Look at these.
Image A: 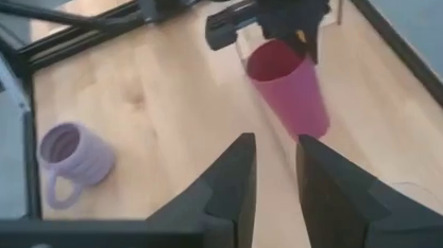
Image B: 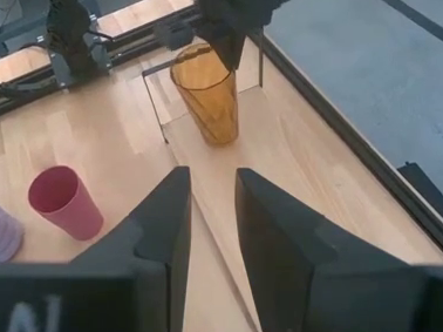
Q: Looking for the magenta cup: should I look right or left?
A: Left.
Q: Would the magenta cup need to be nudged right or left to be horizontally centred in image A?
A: Left.
